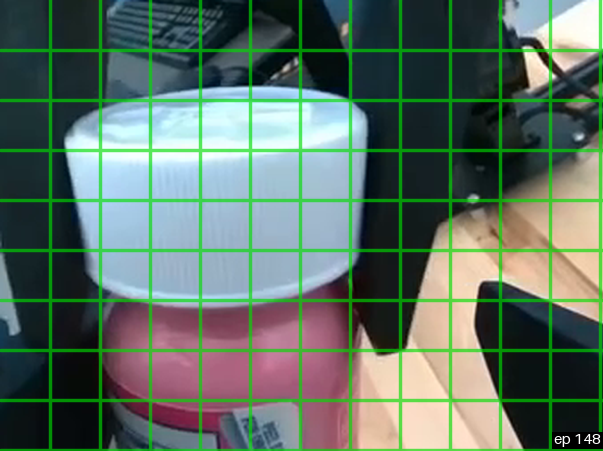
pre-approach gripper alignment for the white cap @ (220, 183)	1.5 cm to the left / 3.6 cm up.
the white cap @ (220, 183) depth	6.2 cm.
